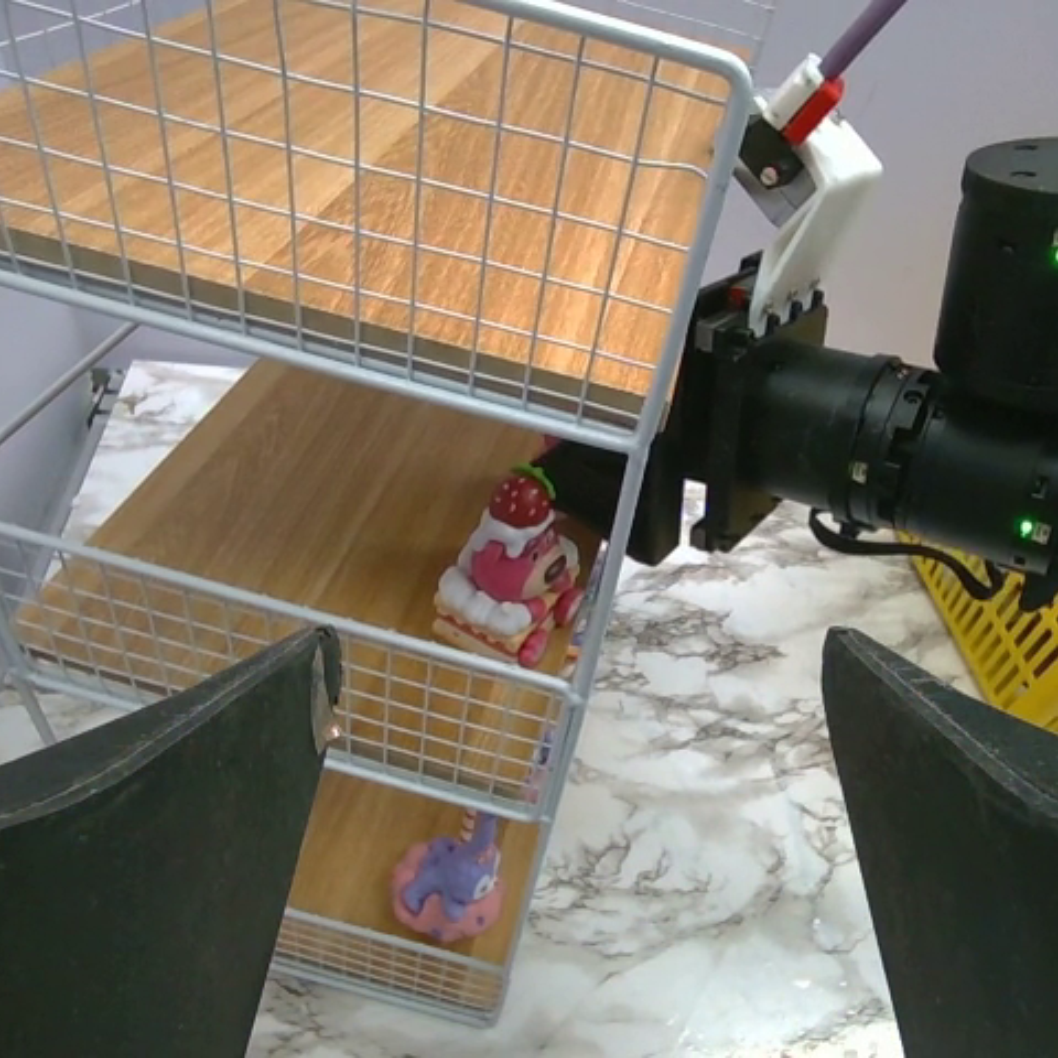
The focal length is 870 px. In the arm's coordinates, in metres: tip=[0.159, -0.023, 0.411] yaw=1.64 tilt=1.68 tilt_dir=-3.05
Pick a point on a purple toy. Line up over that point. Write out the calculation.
Purple toy: at (448, 893)
Where the gripper would land: below the image
Offset right in the image ≈ -0.014 m
Offset up in the image ≈ 0.107 m
Image right, in the arm's axes = (cos(yaw), sin(yaw)) = (cos(1.64), sin(1.64)) = (-0.069, 0.998)
Image up, in the arm's axes = (-sin(yaw), cos(yaw)) = (-0.998, -0.069)
Move = offset right × image right + offset up × image up = -0.014 × (-0.069, 0.998) + 0.107 × (-0.998, -0.069) = (-0.106, -0.021) m
Target = tip + move = (0.159, -0.023) + (-0.106, -0.021) = (0.053, -0.044) m
Distance to move = √((-0.106)² + (-0.021)²) = 0.108 m
Lined up already (within 0.02 m)? 0.108 ≥ 0.02, so no
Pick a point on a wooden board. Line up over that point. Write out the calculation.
Wooden board: at (234, 188)
Where the gripper would land: below the image
Offset right in the image ≈ -0.092 m
Offset up in the image ≈ 0.118 m
Image right, in the arm's axes = (cos(yaw), sin(yaw)) = (cos(1.64), sin(1.64)) = (-0.069, 0.998)
Image up, in the arm's axes = (-sin(yaw), cos(yaw)) = (-0.998, -0.069)
Move = offset right × image right + offset up × image up = -0.092 × (-0.069, 0.998) + 0.118 × (-0.998, -0.069) = (-0.111, -0.100) m
Target = tip + move = (0.159, -0.023) + (-0.111, -0.100) = (0.048, -0.123) m
Distance to move = √((-0.111)² + (-0.100)²) = 0.149 m
Lined up already (within 0.02 m)? 0.149 ≥ 0.02, so no
